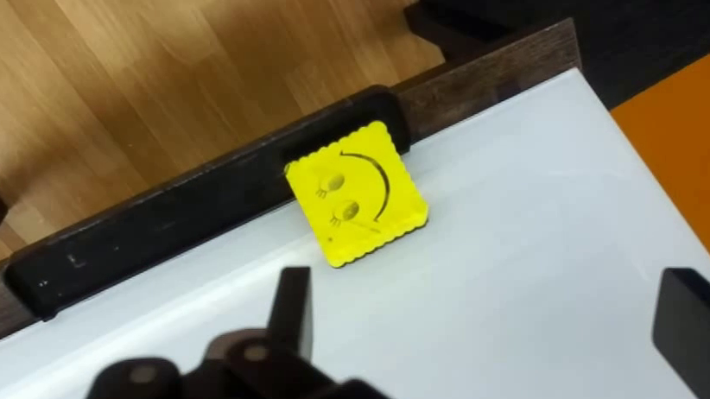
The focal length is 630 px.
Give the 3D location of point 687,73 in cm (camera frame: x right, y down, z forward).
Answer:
(79.6, -30.1, 151.1)

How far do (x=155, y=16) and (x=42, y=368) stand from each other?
0.852 feet

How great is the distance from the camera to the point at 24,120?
18.61 inches

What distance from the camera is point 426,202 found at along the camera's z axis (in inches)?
10.96

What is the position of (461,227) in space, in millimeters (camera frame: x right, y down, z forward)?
(50, 13, 294)

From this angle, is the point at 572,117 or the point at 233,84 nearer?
the point at 572,117

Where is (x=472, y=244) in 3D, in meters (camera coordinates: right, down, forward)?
(0.054, 0.021, 0.289)

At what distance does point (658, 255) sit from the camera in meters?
0.272

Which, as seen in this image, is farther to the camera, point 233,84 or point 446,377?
point 233,84

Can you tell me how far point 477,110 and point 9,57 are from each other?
0.334 meters

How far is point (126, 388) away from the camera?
103 millimetres

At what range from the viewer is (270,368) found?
111mm

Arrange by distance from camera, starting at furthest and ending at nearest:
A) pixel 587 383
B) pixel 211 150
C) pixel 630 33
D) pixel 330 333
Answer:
1. pixel 630 33
2. pixel 211 150
3. pixel 330 333
4. pixel 587 383

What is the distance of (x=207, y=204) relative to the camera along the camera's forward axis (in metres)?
0.307

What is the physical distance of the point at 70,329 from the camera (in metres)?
0.309

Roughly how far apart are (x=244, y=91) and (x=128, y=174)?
11.3 cm

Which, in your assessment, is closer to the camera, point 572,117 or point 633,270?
point 633,270

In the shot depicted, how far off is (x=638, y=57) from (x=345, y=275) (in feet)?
4.567

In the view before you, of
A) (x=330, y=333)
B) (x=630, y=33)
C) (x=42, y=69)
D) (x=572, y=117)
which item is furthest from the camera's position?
(x=630, y=33)

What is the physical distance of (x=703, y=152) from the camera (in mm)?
1616

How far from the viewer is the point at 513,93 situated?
1.055 feet

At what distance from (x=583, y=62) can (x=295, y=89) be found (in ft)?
3.622

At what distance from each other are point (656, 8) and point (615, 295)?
1379mm
